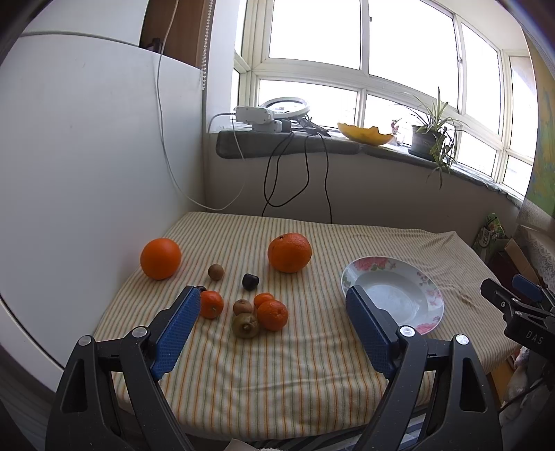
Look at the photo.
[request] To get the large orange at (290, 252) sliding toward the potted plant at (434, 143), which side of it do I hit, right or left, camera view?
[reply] left
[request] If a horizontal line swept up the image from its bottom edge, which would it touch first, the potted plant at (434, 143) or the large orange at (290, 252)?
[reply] the large orange
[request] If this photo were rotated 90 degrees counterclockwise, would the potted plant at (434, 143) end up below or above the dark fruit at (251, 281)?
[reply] above
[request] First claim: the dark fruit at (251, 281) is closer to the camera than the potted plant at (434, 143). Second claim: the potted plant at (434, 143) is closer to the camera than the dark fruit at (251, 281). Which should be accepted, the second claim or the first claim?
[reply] the first claim
